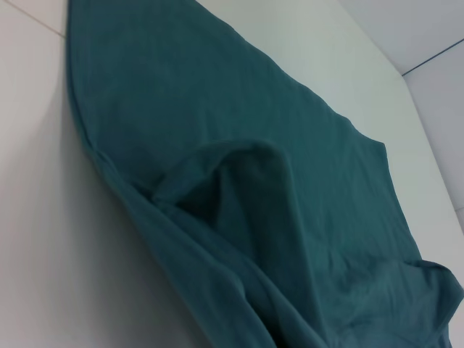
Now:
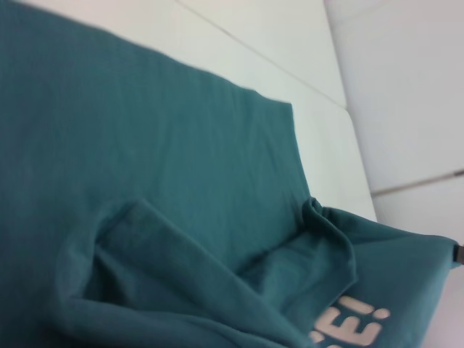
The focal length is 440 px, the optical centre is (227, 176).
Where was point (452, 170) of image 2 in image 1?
out of view
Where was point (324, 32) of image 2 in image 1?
[454, 219]
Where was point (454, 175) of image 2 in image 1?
out of view
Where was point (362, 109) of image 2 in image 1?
out of view
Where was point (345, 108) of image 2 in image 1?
out of view
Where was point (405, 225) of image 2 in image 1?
out of view
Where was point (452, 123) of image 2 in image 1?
out of view
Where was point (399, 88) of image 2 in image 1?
out of view
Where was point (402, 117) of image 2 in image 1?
out of view
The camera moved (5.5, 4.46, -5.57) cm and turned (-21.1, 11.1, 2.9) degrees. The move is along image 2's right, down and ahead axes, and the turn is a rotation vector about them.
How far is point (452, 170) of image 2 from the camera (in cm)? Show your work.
In image 1: out of view, so can't triangulate
Depth by eye ≈ 83.7 cm
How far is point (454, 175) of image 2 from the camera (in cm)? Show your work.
In image 1: out of view, so can't triangulate
Depth by eye ≈ 83.5 cm
